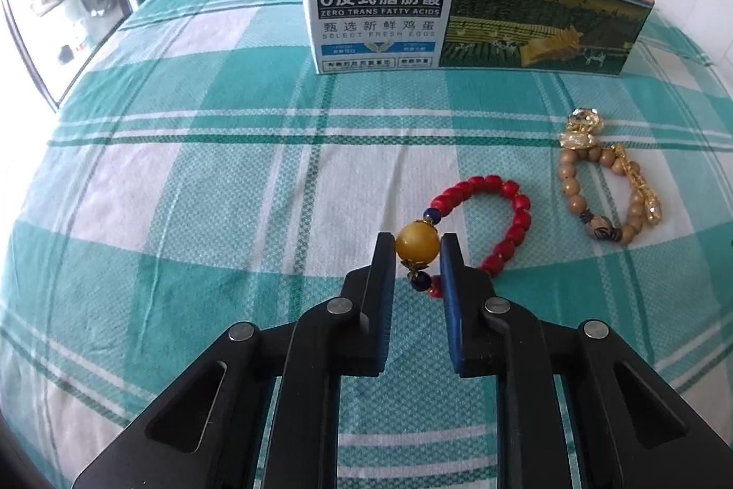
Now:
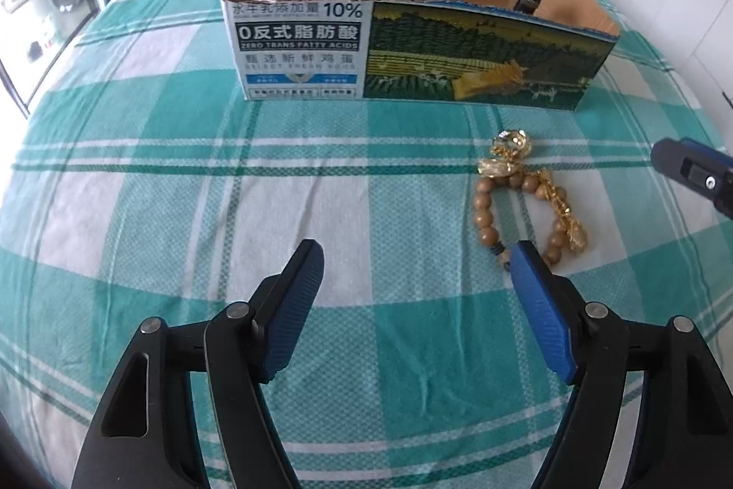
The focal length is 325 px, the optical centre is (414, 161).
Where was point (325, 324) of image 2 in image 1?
[420, 295]
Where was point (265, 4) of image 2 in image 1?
out of view
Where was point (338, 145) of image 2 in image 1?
[421, 116]
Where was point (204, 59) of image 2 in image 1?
[268, 37]
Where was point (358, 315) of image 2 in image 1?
hidden
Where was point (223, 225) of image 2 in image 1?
[301, 193]
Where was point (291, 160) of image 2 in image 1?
[374, 129]
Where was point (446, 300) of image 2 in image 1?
[542, 268]
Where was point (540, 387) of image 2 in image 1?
hidden
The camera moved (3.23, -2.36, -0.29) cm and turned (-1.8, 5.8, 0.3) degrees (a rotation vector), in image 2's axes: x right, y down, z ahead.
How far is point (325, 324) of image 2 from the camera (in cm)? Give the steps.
Same point in image 1: (420, 295)
Lens distortion: too large to triangulate
Depth ≈ 13.7 cm
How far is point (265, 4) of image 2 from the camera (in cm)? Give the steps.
Same point in image 1: out of view, so can't triangulate
Depth ≈ 15.1 cm
